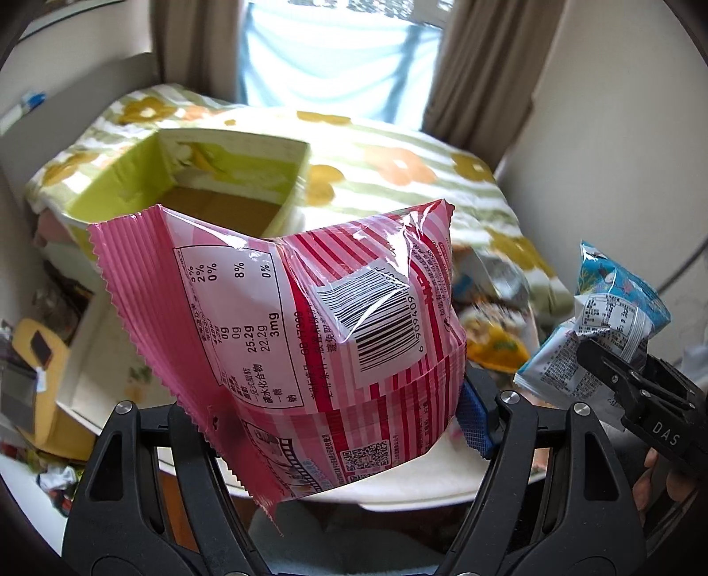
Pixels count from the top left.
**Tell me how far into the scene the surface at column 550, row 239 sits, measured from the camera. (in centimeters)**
~90.5 centimeters.

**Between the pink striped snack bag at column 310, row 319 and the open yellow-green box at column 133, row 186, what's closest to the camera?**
The pink striped snack bag.

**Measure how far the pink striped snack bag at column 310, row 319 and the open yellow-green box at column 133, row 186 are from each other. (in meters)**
~0.510 meters.

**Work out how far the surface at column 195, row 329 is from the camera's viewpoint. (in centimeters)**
~5.7 centimeters.

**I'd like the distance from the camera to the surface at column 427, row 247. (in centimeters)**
~8.2 centimeters.

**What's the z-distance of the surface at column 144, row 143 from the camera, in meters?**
~0.348 meters.

